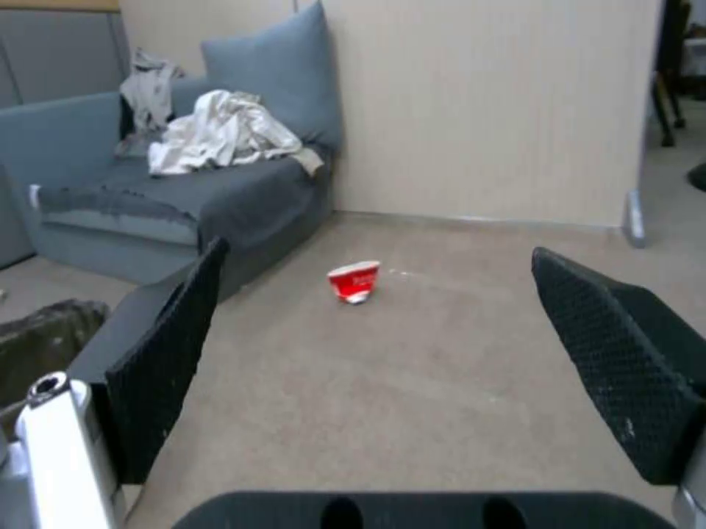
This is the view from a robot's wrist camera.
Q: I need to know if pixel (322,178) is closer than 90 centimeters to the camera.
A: Nope
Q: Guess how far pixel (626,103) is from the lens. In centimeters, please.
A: 111.8 centimeters
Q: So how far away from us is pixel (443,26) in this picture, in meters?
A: 1.290 meters
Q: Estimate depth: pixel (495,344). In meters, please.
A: 0.847 meters
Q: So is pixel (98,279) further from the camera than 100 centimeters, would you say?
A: Yep
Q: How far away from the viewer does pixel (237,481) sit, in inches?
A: 25.2 inches
